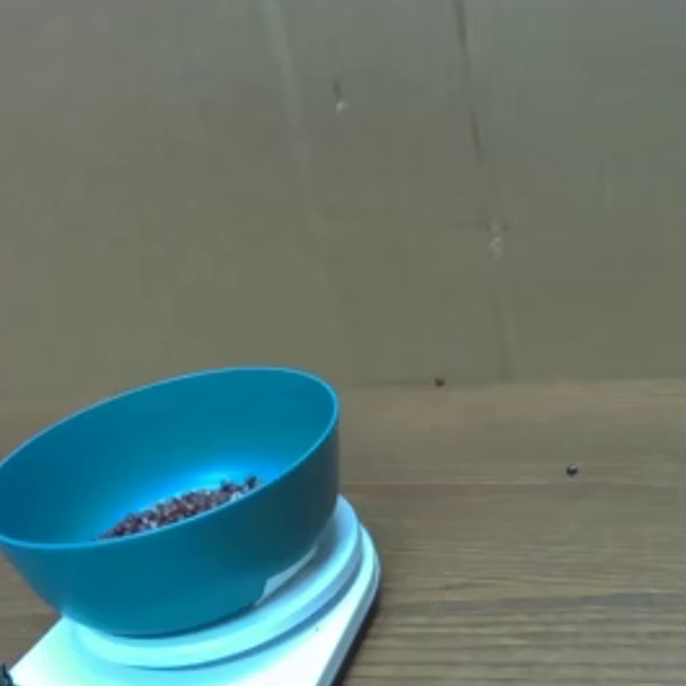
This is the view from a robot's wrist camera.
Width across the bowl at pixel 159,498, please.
13.9cm
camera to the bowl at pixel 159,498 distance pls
46.4cm
